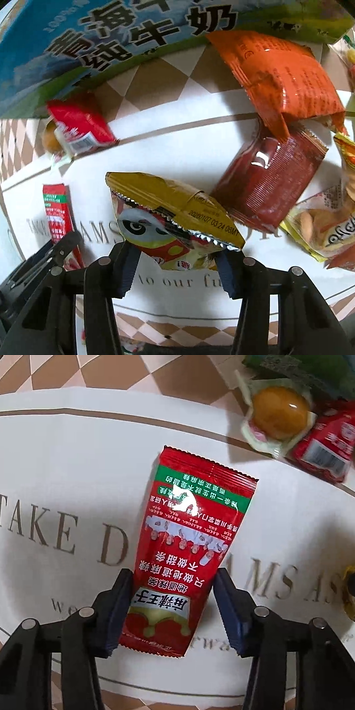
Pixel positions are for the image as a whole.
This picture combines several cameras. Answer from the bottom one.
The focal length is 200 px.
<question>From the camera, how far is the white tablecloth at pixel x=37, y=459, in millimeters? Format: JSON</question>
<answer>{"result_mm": 116}</answer>
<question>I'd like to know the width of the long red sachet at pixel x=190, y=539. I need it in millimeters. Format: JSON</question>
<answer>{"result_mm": 43}</answer>
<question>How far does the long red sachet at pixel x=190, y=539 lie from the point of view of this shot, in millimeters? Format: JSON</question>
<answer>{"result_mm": 100}</answer>
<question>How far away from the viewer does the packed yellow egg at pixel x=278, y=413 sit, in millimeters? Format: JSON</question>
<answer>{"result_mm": 102}</answer>
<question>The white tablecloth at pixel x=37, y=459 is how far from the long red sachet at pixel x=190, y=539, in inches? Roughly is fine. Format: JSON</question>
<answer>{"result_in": 5}</answer>
